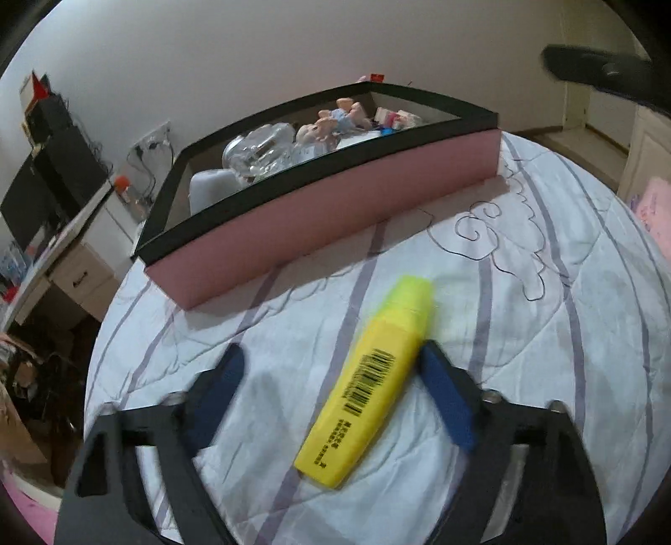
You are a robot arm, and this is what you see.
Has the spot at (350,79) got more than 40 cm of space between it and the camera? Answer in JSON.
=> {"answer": true}
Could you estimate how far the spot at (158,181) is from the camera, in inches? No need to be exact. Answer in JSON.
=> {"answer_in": 40}
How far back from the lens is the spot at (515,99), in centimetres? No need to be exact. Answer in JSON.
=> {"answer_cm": 127}
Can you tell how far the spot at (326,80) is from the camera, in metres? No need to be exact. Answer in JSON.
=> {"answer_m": 0.98}
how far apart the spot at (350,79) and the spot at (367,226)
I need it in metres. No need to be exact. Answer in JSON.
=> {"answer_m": 1.27}
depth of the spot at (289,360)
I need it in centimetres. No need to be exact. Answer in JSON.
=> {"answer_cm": 12}
